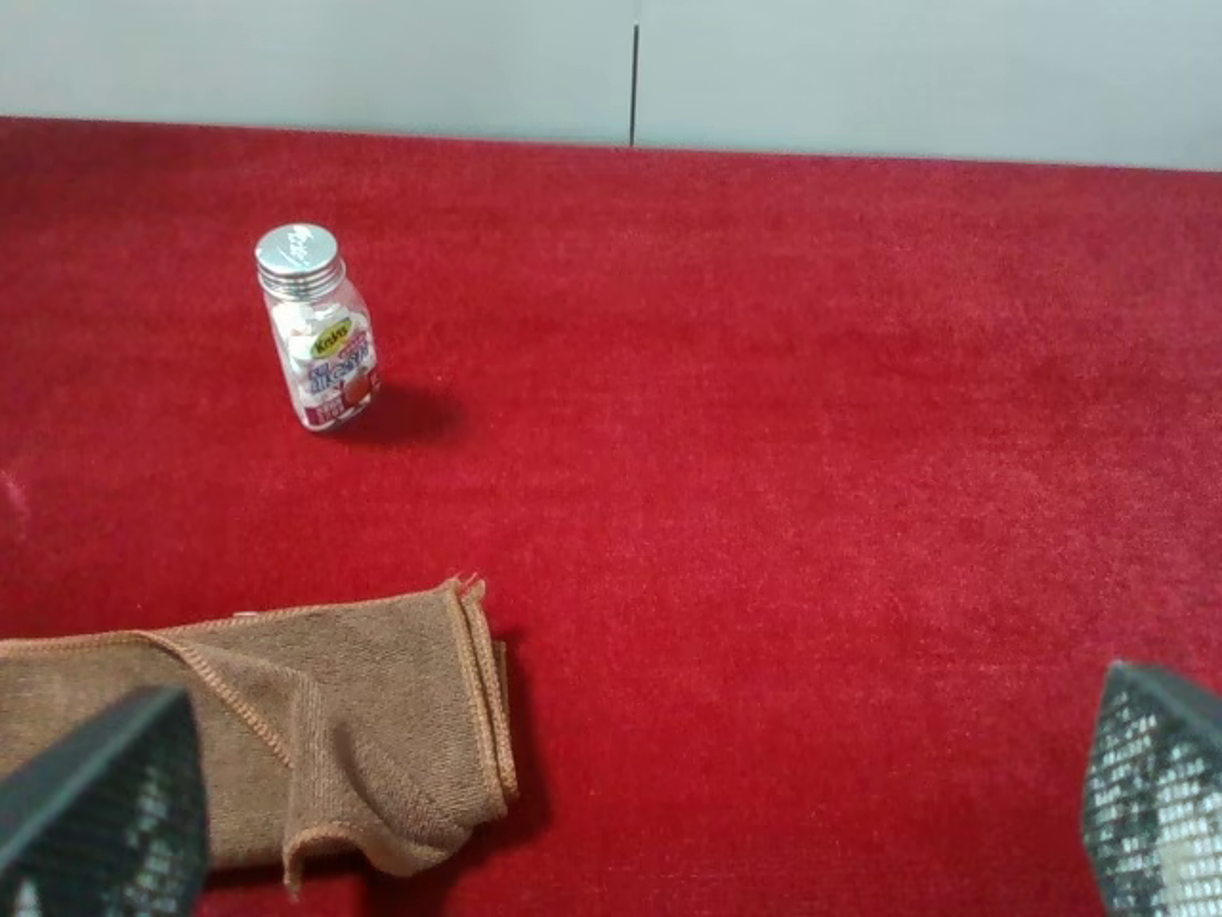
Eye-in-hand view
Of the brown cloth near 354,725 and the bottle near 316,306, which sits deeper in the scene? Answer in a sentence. Measured from the camera, the farther of the brown cloth near 354,725 and the bottle near 316,306 is the bottle.
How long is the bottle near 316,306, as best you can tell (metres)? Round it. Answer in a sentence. In real life, the bottle near 316,306 is about 0.09 meters long.
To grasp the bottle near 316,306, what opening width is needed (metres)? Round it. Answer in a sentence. The bottle near 316,306 has a width of 0.04 meters.
